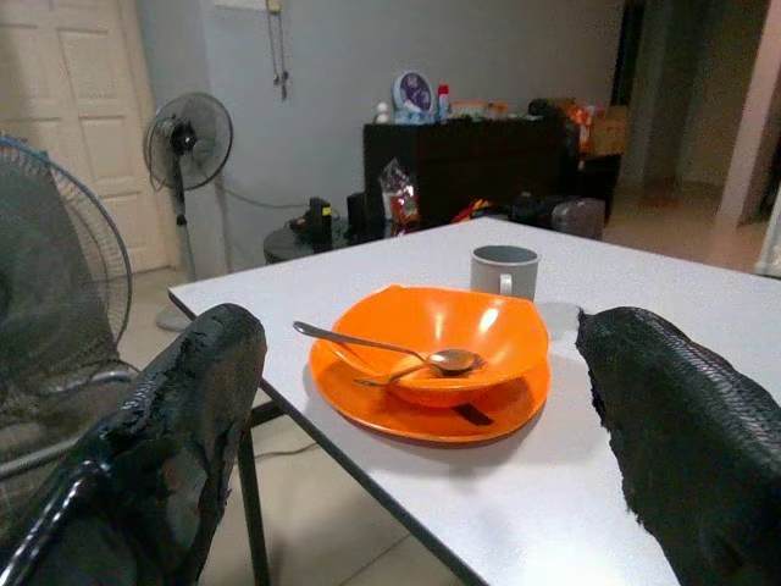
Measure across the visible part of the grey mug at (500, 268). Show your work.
Actual span: about 7.0 cm
Edge pixels: (471, 264), (536, 275)
Span in the image = sqrt((536 - 471)^2 + (275 - 264)^2) = 66 px
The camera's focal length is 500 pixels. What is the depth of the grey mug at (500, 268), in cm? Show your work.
Depth = focal length * actual span / span in the image = 500 * 7.0 / 66 = 53.0 cm
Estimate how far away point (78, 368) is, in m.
0.875
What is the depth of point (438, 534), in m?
0.292
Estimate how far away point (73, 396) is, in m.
0.889
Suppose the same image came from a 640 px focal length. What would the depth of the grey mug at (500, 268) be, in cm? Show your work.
Depth = focal length * actual span / span in the image = 640 * 7.0 / 66 = 67.9 cm
